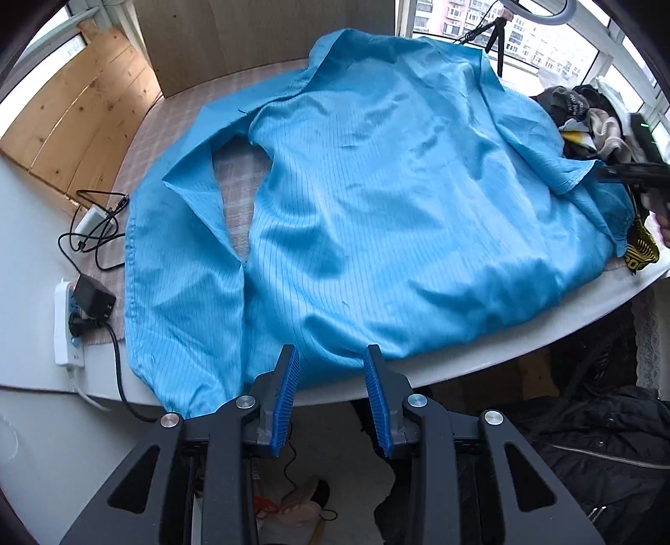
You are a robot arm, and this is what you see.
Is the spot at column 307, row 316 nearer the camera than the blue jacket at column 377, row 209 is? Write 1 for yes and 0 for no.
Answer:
1
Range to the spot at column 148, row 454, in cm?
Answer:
4.6 cm
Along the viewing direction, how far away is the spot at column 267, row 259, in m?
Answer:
0.213 m
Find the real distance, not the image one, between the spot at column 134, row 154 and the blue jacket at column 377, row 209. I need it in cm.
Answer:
46.1 cm
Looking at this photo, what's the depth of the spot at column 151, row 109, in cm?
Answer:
38.0 cm
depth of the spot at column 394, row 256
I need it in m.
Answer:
0.242 m
